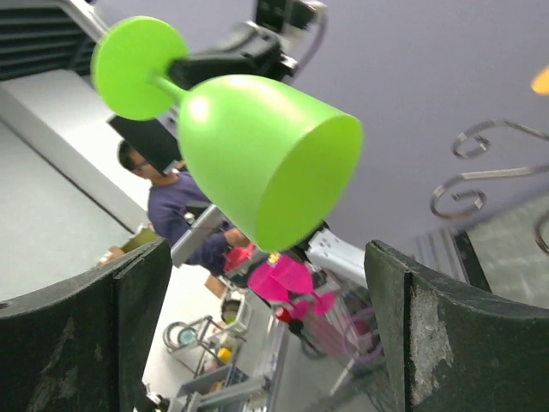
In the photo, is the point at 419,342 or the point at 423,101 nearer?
the point at 419,342

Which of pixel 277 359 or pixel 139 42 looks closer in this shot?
pixel 139 42

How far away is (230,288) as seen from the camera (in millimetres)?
3136

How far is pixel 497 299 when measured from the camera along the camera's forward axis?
3.16 inches

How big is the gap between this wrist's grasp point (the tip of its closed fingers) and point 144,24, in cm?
17.5

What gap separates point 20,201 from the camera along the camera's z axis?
2431 millimetres

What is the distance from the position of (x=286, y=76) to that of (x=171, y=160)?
68.4 centimetres

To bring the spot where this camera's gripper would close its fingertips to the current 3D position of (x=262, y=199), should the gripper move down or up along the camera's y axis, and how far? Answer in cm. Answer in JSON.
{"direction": "up", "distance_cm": 1.8}

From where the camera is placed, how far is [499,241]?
0.659 m

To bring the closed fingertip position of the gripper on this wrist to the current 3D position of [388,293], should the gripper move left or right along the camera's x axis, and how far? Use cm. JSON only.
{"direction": "right", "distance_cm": 4.0}

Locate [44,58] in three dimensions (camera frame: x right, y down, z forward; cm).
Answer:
(-195.7, -119.6, 275.6)

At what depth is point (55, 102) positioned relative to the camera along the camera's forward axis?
9.049 ft

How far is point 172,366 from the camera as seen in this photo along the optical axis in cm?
252.5

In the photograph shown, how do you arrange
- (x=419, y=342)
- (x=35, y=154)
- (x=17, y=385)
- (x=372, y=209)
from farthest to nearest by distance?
1. (x=35, y=154)
2. (x=372, y=209)
3. (x=419, y=342)
4. (x=17, y=385)

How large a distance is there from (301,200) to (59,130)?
3.112 metres

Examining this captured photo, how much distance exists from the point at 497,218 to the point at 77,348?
0.804 m

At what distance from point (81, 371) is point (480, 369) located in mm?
88

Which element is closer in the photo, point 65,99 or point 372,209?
point 372,209

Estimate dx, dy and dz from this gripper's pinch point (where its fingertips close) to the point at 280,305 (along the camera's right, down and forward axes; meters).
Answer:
(0.003, 0.260, 0.761)

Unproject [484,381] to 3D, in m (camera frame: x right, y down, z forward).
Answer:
(0.039, 0.034, 0.064)

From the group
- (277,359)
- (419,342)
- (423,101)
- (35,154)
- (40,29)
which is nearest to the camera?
(419,342)

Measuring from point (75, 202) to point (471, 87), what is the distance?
291.8 cm

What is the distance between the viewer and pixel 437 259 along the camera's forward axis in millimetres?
734

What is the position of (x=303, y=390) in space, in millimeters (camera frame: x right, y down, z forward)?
(56, 468, 840)

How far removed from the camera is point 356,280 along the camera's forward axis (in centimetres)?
59.8

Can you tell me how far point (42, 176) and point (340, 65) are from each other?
2822 mm

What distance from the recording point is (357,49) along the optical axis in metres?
0.630
